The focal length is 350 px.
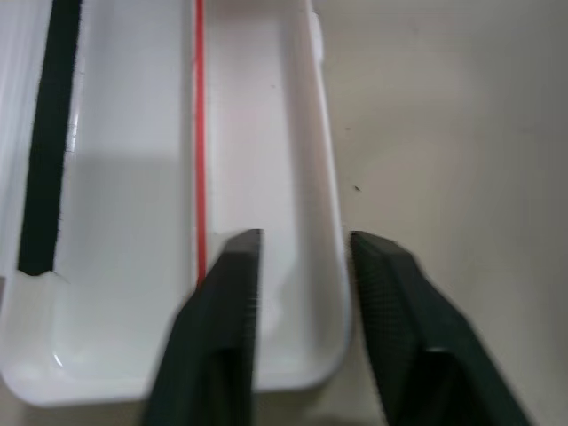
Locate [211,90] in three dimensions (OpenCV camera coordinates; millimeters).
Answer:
(-25, -43, 119)

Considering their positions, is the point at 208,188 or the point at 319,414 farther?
the point at 208,188

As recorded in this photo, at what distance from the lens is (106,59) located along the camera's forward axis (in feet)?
0.401

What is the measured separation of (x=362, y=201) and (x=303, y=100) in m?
0.040

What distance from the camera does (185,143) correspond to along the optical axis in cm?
11.5

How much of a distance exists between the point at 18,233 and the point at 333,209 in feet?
0.295

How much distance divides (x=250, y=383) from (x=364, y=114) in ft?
0.287

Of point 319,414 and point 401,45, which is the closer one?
point 319,414

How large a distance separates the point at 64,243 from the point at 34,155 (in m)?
0.028

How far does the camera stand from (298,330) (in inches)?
4.11

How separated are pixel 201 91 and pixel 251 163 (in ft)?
0.105

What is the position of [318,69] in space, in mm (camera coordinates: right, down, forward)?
(11, -49, 115)

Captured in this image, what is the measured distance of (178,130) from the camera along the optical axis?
0.116 m

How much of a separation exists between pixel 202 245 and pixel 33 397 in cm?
6.0

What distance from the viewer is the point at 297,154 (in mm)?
112

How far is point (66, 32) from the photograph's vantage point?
116mm

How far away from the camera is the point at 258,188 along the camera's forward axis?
11.0cm

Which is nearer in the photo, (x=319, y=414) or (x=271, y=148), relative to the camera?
(x=319, y=414)

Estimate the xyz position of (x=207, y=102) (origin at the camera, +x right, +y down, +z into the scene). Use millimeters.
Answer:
(-26, -39, 118)

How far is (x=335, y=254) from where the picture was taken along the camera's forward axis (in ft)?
0.359

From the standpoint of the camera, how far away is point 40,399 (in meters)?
0.092
